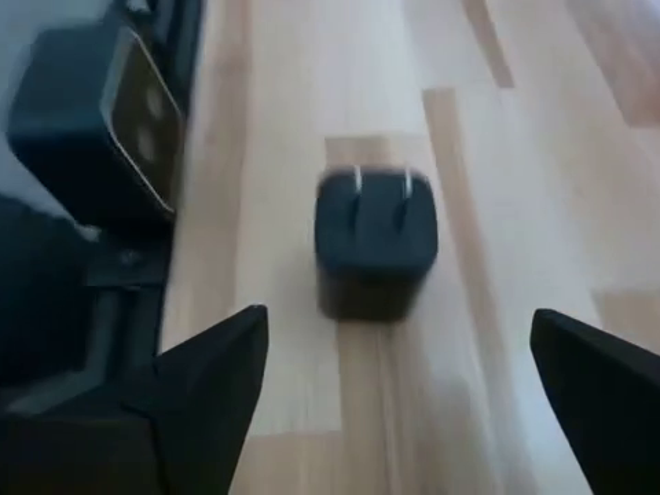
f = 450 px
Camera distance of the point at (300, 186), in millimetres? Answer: 169
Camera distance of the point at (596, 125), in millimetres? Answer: 182
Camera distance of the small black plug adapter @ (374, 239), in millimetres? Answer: 113
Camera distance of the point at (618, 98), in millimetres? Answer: 189
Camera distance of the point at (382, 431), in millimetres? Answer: 128
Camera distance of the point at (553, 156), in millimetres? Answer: 174
